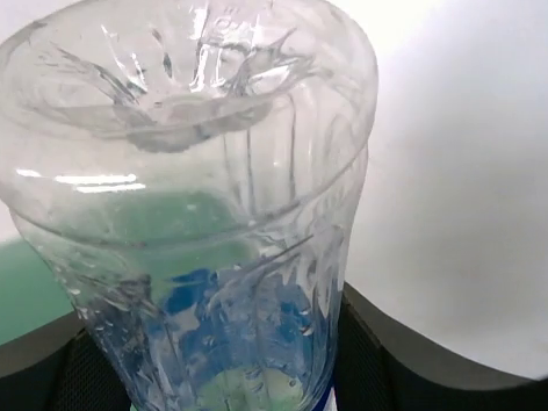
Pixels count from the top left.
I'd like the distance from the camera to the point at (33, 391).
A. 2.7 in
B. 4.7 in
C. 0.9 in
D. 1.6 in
A
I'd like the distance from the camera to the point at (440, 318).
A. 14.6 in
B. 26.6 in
A
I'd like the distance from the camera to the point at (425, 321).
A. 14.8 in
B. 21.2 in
A
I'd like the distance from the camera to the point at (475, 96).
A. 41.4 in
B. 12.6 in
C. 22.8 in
B
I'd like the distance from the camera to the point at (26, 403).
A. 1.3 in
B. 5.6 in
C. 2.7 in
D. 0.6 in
C
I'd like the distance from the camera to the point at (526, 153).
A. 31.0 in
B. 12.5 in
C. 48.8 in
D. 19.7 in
B
